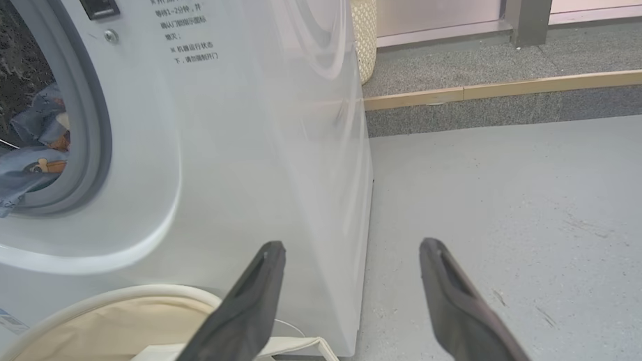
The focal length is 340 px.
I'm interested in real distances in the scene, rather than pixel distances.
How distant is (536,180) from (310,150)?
0.627 meters

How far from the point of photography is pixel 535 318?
0.483m

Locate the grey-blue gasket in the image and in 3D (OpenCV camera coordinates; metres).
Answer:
(95, 132), at (-0.188, -0.039, 0.303)

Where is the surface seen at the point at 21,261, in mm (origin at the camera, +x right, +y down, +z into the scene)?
(-371, 101, 441)

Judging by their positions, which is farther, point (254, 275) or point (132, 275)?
point (132, 275)

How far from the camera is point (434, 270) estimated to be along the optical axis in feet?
0.290

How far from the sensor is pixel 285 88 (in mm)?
267

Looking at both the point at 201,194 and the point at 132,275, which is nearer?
the point at 201,194

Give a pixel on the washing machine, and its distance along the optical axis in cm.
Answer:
(242,125), 25.3 cm

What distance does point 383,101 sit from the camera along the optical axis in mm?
928

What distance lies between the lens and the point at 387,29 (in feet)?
3.774

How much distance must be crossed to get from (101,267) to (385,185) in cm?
57.8

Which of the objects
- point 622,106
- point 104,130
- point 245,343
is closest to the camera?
point 245,343

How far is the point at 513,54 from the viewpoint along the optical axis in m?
0.976

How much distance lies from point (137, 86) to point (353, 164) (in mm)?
334

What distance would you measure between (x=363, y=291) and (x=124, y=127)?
0.441 metres

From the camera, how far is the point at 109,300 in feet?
1.355

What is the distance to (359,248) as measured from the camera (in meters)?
0.558

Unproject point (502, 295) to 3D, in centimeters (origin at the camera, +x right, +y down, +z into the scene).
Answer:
(29.4, 18.8, 52.6)
